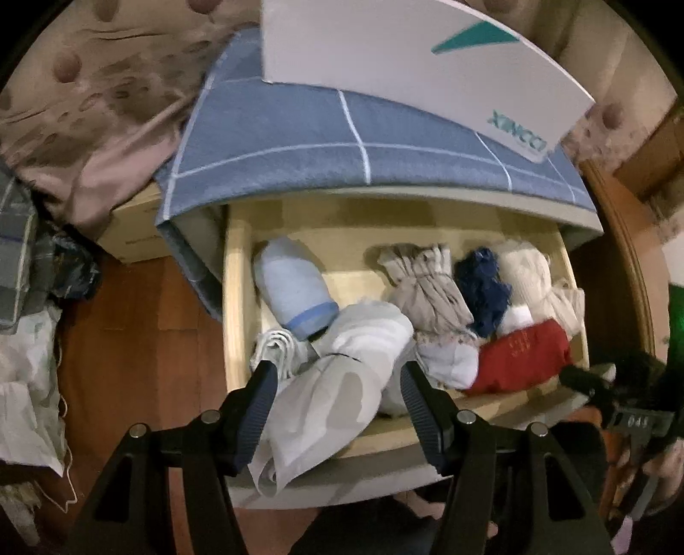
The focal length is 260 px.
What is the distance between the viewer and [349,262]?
299mm

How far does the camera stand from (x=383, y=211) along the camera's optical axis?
12.81 inches

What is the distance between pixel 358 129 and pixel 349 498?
9.94 inches

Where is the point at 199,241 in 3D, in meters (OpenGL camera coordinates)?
(-0.119, 0.044, -0.202)

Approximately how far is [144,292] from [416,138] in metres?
0.702

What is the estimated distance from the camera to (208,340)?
0.553 m

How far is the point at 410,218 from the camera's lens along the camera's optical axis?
32.8 centimetres

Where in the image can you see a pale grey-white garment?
[338, 384]

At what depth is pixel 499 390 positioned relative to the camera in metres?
0.227

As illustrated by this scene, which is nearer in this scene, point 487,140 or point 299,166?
point 299,166

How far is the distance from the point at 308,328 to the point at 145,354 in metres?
0.555

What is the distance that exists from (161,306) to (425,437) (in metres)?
0.675

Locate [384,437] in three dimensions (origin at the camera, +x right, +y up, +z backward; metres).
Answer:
(0.037, -0.115, -0.183)

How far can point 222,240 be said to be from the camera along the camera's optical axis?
0.230 m

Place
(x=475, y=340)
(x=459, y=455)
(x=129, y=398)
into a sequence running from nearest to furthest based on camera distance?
(x=459, y=455), (x=475, y=340), (x=129, y=398)

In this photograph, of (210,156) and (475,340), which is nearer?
(210,156)

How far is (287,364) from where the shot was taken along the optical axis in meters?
0.198

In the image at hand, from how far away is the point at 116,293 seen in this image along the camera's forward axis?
21.42 inches
